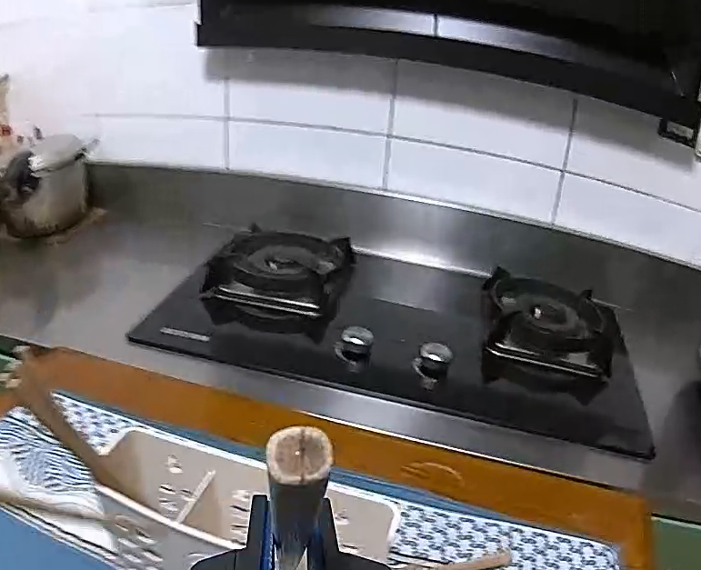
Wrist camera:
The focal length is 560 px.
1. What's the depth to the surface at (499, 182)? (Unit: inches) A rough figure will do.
40 inches
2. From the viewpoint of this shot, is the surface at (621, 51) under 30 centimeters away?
no
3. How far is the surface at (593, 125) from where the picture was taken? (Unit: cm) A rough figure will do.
92 centimeters
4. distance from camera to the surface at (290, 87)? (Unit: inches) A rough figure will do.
40 inches
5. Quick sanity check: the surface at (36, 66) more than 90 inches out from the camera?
no
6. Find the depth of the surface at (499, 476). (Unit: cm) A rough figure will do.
56 centimeters
